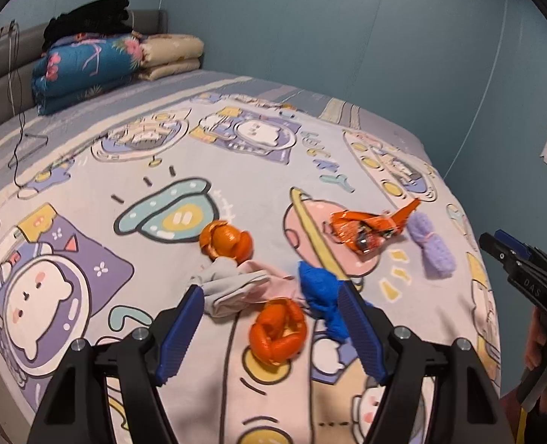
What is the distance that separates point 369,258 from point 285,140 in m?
0.353

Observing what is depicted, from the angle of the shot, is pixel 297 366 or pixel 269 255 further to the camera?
pixel 269 255

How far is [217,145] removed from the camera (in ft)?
1.520

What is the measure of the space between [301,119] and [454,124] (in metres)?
1.254

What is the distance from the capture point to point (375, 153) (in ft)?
1.898

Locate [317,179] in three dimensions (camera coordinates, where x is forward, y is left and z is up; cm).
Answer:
(43.7, -8.4, 8.2)

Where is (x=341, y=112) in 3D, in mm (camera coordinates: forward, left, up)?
(1076, -352, 571)

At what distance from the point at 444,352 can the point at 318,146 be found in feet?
1.775

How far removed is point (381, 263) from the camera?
0.307 m

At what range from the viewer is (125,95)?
852mm

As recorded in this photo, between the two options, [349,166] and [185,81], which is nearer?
[349,166]

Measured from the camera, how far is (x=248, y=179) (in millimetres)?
395

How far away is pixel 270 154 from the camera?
47.4 cm

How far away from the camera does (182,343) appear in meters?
0.079

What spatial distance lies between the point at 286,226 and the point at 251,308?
137mm

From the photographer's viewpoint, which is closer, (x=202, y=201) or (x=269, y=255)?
(x=269, y=255)

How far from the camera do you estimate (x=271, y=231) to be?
31.7 centimetres
